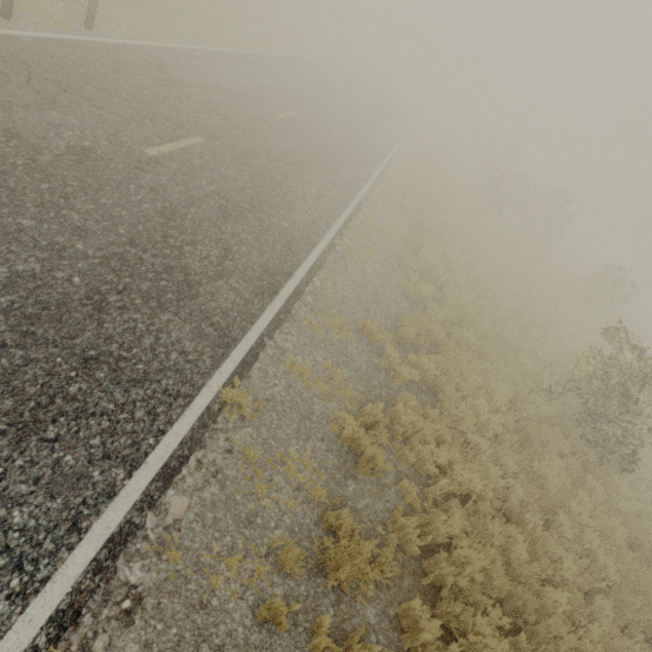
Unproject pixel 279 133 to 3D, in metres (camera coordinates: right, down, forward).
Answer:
(-1.37, -5.90, 14.39)

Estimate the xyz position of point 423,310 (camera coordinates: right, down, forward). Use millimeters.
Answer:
(2671, -399, 11888)

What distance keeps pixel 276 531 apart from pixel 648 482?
1243 centimetres

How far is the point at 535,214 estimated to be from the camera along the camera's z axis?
30.4 m

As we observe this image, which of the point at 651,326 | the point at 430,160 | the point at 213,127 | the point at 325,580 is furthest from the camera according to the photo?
the point at 651,326

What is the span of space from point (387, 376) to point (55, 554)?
6.10 meters

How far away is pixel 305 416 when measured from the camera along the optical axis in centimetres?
666

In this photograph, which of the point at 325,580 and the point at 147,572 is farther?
the point at 325,580

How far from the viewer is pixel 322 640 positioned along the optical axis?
4.16m

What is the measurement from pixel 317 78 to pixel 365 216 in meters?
13.7

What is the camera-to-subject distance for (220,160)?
10.6 m

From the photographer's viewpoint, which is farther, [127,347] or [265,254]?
[265,254]

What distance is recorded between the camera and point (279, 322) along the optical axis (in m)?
7.88

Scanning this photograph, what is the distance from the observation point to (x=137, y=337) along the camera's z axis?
5.76m

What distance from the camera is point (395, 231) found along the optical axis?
15.0 meters

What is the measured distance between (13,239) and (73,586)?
420 cm

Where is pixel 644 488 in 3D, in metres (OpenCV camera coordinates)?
(9.09, 4.62, 11.63)

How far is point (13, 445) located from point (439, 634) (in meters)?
5.31

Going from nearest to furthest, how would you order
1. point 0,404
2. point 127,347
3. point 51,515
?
point 51,515 < point 0,404 < point 127,347

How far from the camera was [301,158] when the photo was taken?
14005 mm

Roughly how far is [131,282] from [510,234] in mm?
23466

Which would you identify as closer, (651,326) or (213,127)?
(213,127)

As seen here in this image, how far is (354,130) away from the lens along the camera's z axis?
68.0 ft
